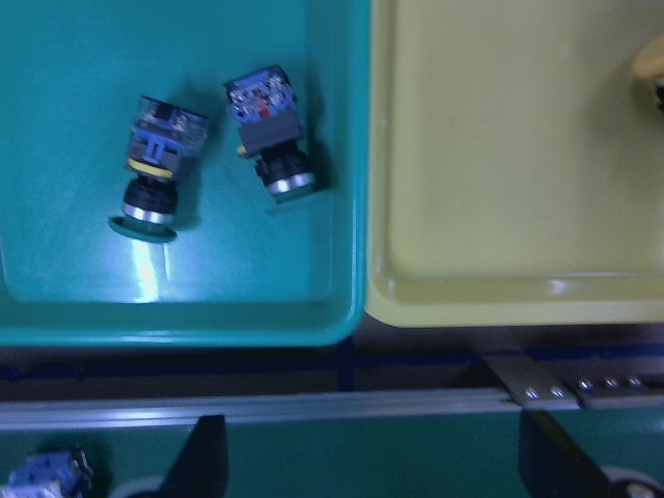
Given 60 centimeters, is pixel (30, 384) nearer the camera than that?
Yep.
What's the 3D distance pixel (434, 23) to pixel (546, 68) (cm)? No need to be exact.
Approximately 7 centimeters.
Distance, pixel (30, 384) to pixel (295, 317) (cm)? No need to be exact.
Approximately 19 centimeters.
For this image, determine the depth of pixel (303, 292). (in cm) No need to be exact.
Approximately 31 centimeters.
What depth would a depth sensor at the camera report for pixel (595, 144) (cm)? No need to be exact.
Approximately 30 centimeters.
72 centimeters: is pixel (302, 277) farther than that from the camera?
Nope.
Depth reading at pixel (295, 317) (cm)? No need to be exact.
Approximately 30 centimeters.
